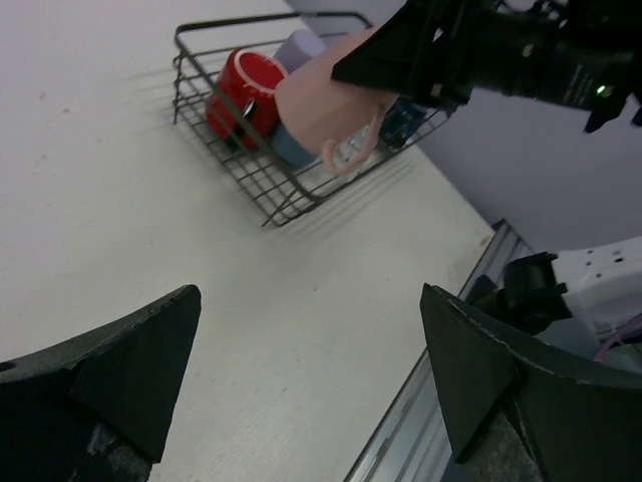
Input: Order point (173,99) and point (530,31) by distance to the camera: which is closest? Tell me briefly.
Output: In the depth comparison of point (173,99) and point (530,31), the closer one is point (530,31).
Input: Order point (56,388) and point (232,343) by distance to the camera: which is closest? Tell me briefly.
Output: In the depth comparison of point (56,388) and point (232,343), the closer one is point (56,388).
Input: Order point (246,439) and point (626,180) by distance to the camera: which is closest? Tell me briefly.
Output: In the depth comparison of point (246,439) and point (626,180), the closer one is point (246,439).
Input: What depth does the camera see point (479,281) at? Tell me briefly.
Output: The camera sees point (479,281) at a depth of 65.8 cm.
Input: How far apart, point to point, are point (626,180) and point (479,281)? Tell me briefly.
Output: As the crow flies, point (626,180) to point (479,281) is 30.4 cm.
